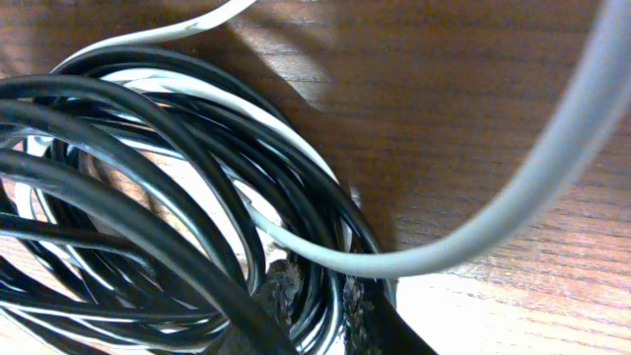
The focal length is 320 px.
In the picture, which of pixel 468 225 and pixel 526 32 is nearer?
pixel 526 32

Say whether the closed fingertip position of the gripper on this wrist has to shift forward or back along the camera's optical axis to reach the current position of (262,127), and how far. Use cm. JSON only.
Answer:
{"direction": "back", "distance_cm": 1.8}

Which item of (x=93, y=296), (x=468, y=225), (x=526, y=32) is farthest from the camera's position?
(x=93, y=296)

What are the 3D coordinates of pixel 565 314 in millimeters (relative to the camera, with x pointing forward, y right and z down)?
(85, 68, 37)

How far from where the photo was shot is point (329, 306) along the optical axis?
0.092m

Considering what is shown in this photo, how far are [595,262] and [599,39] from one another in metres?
0.052

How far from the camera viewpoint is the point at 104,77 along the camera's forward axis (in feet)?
0.256

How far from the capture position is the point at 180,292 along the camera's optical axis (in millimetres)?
108

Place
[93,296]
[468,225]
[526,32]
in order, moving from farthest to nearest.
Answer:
[93,296] → [468,225] → [526,32]

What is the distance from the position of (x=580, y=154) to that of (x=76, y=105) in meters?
0.118

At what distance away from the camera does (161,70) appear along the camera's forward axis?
74mm

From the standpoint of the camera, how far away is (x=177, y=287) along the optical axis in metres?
0.107

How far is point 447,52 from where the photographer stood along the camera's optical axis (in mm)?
66

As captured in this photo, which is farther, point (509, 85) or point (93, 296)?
point (93, 296)

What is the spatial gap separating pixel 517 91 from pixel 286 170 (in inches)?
2.11

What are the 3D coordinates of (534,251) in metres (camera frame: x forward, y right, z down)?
(0.080, 0.056, 0.019)

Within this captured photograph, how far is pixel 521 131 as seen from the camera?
69 millimetres

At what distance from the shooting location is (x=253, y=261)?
3.24 inches

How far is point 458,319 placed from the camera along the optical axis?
0.309 feet

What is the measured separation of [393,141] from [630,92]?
4.6cm

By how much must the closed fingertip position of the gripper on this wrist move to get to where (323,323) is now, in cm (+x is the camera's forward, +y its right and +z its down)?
(0.0, 0.4, 0.9)

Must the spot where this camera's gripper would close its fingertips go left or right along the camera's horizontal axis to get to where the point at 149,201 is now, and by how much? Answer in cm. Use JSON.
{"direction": "left", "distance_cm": 5.2}

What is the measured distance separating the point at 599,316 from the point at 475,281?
0.103 ft

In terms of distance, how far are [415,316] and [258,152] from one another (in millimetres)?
69

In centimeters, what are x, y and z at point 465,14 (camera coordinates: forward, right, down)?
(6.2, 3.0, -3.2)

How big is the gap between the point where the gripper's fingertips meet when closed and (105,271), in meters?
0.069
